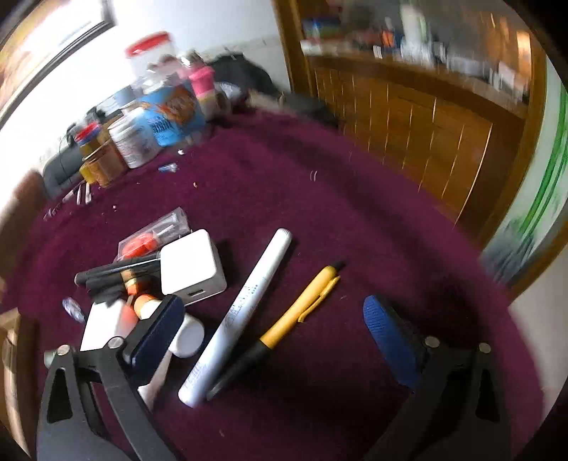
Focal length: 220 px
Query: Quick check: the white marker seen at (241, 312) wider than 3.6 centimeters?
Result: No
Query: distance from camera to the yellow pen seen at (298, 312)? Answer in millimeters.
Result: 132 millimeters
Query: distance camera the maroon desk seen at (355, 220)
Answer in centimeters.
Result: 17.6 centimeters
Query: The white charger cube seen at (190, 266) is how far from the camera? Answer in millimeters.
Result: 151 millimeters
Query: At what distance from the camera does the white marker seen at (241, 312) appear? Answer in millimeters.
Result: 132 millimeters
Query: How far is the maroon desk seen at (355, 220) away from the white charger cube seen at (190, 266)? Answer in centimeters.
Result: 13.7 centimeters
